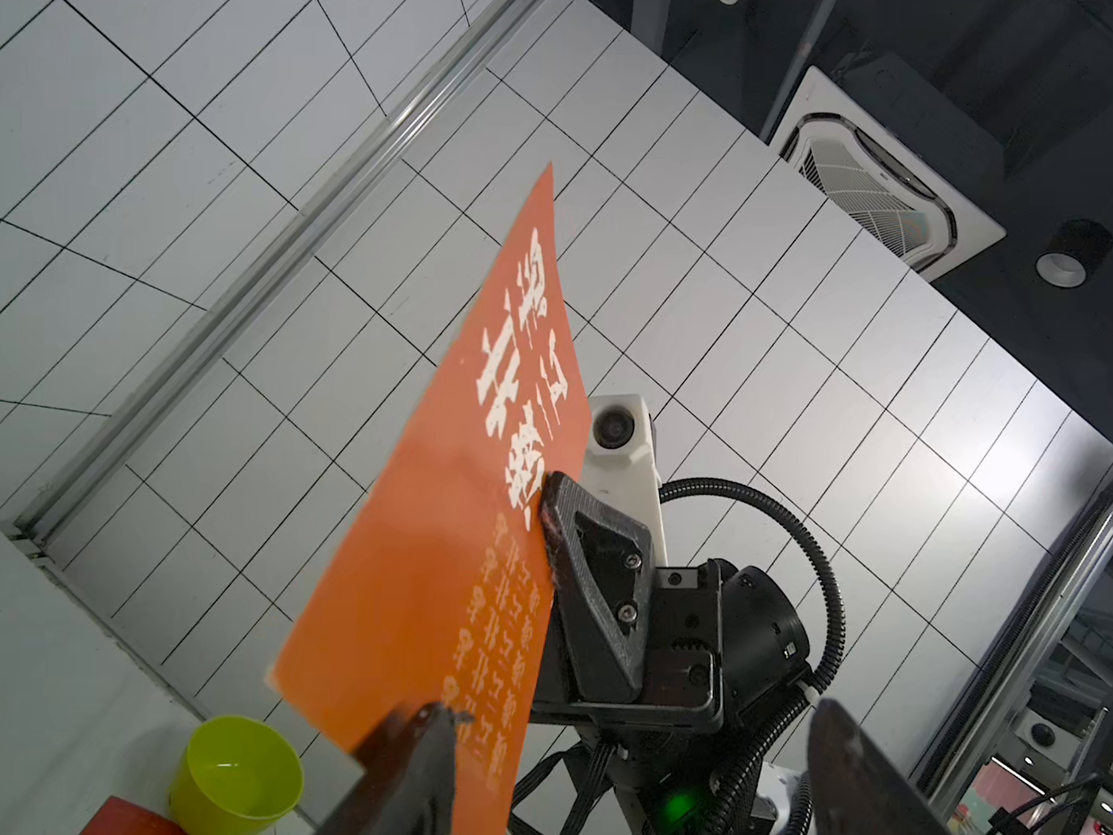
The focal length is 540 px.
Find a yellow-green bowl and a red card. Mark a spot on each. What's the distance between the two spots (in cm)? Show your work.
Yellow-green bowl: at (257, 770), depth: about 55.0 cm
Red card: at (419, 625), depth: about 9.8 cm
Difference in the image plane: about 44.5 cm
Depth difference = 55.0 - 9.8 = 45.2 cm
Distance = sqrt(difference in the image plane^2 + depth difference^2) = sqrt(44.5^2 + 45.2^2) = 63.4 cm
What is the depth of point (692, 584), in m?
0.245
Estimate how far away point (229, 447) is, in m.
0.684
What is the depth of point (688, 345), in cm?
72.1
